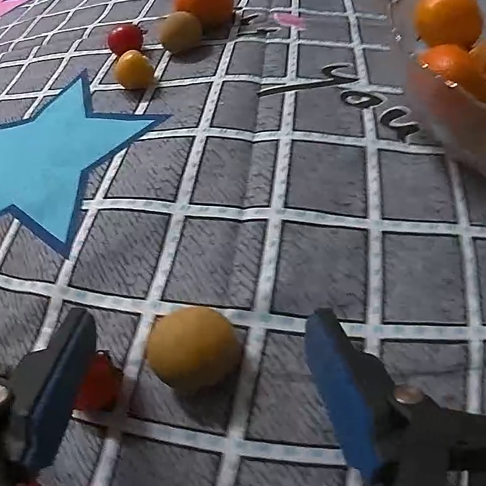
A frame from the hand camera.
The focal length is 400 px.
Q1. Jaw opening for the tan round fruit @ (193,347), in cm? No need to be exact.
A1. 3 cm.

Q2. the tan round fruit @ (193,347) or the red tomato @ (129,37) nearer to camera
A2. The tan round fruit.

